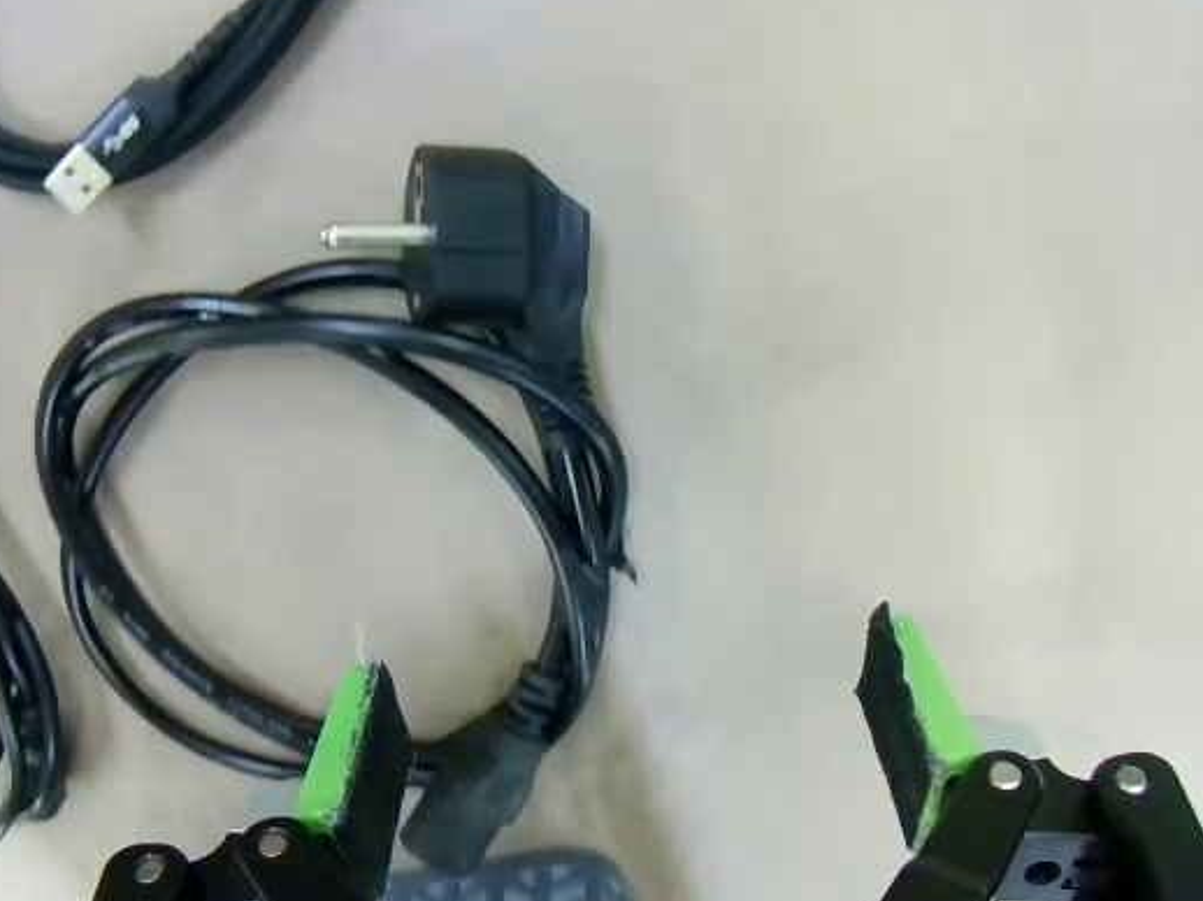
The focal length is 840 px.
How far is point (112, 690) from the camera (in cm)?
24.6
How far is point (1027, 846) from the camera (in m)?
0.083
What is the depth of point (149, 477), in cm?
21.8
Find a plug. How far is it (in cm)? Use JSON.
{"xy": [491, 240], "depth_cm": 16.1}
